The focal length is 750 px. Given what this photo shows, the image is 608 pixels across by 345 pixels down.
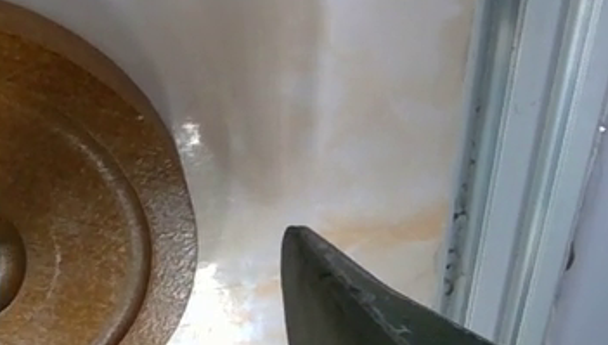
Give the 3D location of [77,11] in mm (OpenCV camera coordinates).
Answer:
(-40, -28, 126)

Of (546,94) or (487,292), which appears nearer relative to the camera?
(546,94)

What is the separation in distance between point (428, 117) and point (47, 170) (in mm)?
78

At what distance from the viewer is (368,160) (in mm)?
163

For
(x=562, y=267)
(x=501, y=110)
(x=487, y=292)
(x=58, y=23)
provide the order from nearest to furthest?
(x=58, y=23)
(x=501, y=110)
(x=487, y=292)
(x=562, y=267)

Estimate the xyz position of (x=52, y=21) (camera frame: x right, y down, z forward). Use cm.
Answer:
(-4.4, -2.7, 12.6)

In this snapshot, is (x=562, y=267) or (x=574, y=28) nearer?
(x=574, y=28)

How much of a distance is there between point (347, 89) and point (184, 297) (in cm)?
5.4

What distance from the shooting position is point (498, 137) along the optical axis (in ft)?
0.58

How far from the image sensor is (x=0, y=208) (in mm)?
135

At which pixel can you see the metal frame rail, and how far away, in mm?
[551, 7], 170 mm

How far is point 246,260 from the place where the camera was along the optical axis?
17.0 centimetres

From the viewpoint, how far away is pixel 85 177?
5.33 inches

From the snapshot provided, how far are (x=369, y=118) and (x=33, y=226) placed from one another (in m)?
0.07

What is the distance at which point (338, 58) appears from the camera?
147 mm

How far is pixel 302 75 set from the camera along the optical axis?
5.77 inches

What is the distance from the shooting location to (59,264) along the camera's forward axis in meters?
0.14

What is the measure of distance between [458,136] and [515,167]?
0.107 feet
